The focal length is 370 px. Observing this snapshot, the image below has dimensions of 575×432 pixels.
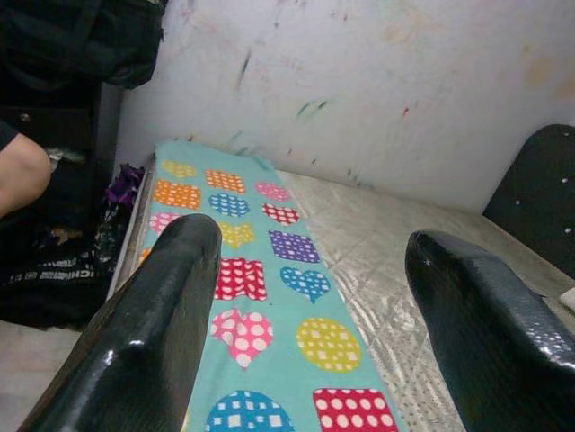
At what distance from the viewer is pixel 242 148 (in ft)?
4.830

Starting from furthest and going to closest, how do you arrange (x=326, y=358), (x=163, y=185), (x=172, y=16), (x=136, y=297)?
(x=172, y=16) → (x=163, y=185) → (x=326, y=358) → (x=136, y=297)

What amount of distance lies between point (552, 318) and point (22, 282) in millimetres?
1171

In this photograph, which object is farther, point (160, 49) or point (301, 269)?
point (160, 49)

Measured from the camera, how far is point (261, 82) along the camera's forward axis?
4.512 feet

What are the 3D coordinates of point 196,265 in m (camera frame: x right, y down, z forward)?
(-0.019, 0.011, 0.076)

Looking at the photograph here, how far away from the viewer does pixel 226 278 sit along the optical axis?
2.525 ft

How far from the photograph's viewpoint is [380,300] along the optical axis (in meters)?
0.892

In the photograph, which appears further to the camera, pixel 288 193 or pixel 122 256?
pixel 288 193

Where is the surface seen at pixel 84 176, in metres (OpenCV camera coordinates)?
(-0.595, -0.109, 1.050)

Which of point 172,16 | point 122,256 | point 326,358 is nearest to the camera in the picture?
point 326,358

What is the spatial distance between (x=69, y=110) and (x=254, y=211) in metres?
0.552

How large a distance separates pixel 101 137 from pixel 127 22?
32.7 centimetres

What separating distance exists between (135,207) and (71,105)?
30.2 centimetres

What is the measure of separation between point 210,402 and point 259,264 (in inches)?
14.81

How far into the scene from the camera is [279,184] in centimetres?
134.8

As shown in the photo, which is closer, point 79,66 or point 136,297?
point 136,297

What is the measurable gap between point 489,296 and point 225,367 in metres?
0.572

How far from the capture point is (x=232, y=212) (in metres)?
1.027

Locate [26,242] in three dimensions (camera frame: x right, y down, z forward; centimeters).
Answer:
(-73.8, 7.9, 101.8)

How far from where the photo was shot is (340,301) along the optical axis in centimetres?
82.7

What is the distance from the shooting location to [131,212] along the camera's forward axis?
106.3 cm

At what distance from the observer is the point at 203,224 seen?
0.094m
